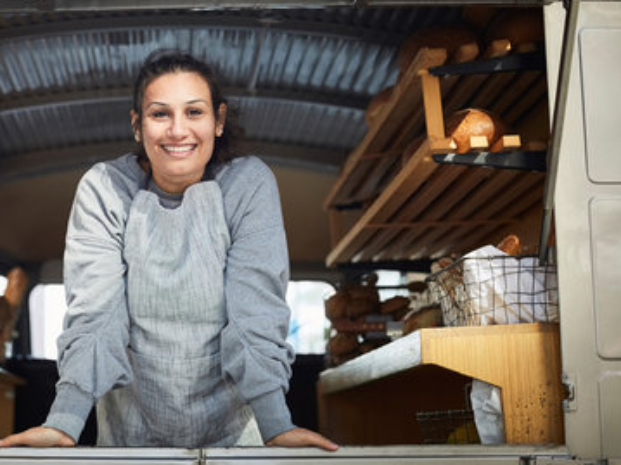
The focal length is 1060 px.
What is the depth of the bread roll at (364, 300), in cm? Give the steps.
Edges: (348, 301), (380, 302)
Real size ≈ 16.3 cm
Size in the image = sqrt((380 - 348)^2 + (302 - 301)^2) = 32 px
Distance = focal length * real size / size in the image = 1060 * 16.3 / 32 = 539.9 cm
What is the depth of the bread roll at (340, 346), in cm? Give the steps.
Edges: (326, 346), (359, 346)
Real size ≈ 16.7 cm
Size in the image = 359 - 326 = 33 px
Distance = focal length * real size / size in the image = 1060 * 16.7 / 33 = 536.4 cm
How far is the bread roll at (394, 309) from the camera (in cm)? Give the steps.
Edges: (380, 307), (409, 307)
Real size ≈ 14.8 cm
Size in the image = 409 - 380 = 29 px
Distance = focal length * real size / size in the image = 1060 * 14.8 / 29 = 541.0 cm
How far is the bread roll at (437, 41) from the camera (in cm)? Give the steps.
Edges: (396, 56), (477, 36)
Real size ≈ 32.8 cm
Size in the image = sqrt((477 - 396)^2 + (56 - 36)^2) = 83 px
Distance = focal length * real size / size in the image = 1060 * 32.8 / 83 = 418.9 cm
